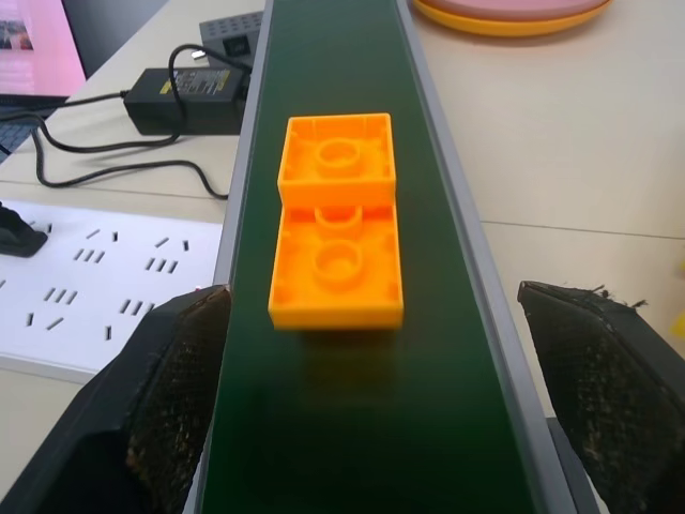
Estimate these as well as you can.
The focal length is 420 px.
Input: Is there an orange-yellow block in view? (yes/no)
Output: yes
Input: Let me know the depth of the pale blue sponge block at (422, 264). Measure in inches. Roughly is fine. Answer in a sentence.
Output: I can't see the pale blue sponge block here.
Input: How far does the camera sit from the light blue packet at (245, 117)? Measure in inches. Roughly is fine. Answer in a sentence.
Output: I don't see any light blue packet in this image.
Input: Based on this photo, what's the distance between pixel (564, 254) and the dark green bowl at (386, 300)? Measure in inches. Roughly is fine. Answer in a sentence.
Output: There isn't a dark green bowl in this view.
